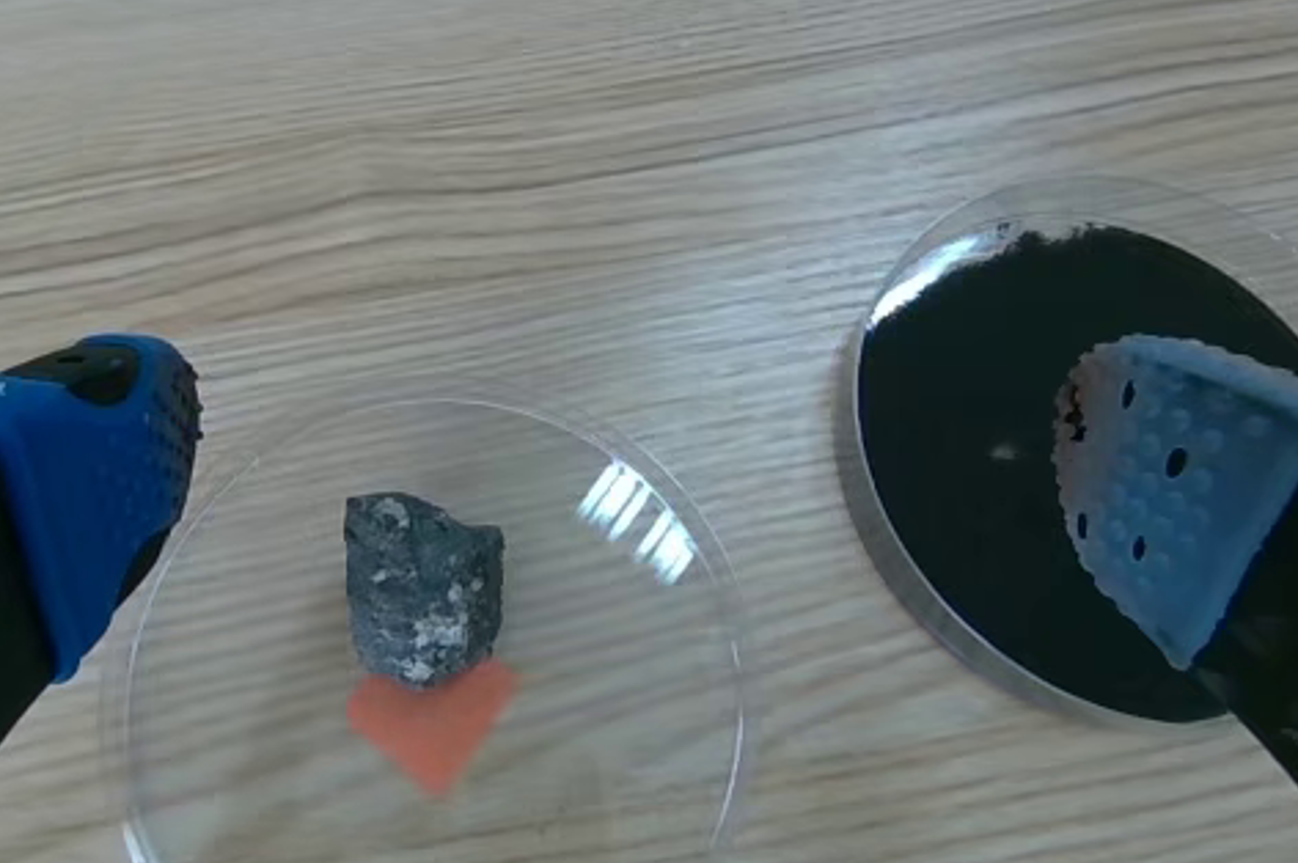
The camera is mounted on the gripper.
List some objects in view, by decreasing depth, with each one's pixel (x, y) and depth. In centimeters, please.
- orange tape: [433, 735]; 16.3 cm
- dark gray rock: [422, 584]; 14.9 cm

